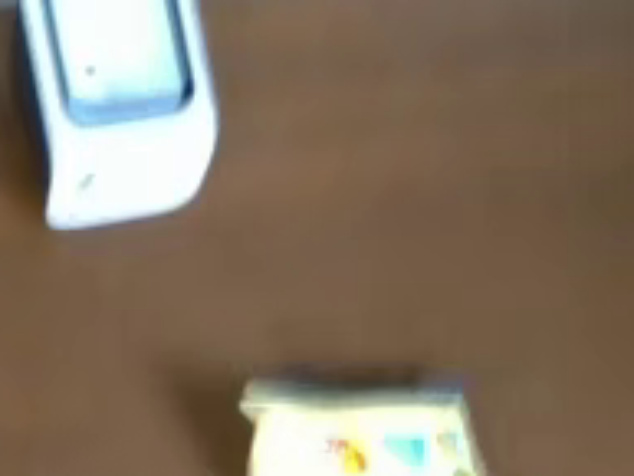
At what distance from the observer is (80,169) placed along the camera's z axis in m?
0.53

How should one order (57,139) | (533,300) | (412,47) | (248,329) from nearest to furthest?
1. (57,139)
2. (248,329)
3. (533,300)
4. (412,47)

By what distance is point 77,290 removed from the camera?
555mm

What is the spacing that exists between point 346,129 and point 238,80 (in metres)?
0.07

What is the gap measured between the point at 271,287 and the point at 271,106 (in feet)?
0.38

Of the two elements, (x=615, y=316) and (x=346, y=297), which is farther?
(x=615, y=316)

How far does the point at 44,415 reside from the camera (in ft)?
1.70

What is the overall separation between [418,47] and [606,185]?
141 mm

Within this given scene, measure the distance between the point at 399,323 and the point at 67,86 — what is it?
22.7 cm

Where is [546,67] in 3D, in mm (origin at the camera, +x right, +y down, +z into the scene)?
(137, -104, 744)

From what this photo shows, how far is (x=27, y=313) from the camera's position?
538 mm

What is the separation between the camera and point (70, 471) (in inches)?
20.15

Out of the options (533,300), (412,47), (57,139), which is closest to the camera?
(57,139)

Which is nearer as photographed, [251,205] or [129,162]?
[129,162]

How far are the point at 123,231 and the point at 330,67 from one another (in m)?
0.18

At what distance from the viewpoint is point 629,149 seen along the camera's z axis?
2.428 feet

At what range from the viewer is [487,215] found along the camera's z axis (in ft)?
2.22

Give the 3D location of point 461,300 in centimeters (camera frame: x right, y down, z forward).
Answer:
(7.8, 3.7, 64.4)

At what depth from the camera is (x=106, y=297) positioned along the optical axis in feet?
1.83

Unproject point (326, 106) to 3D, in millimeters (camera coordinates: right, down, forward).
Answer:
(2, -76, 666)

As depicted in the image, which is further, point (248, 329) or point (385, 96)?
point (385, 96)

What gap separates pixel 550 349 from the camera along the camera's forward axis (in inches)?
25.68

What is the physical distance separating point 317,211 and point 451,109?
0.12 meters
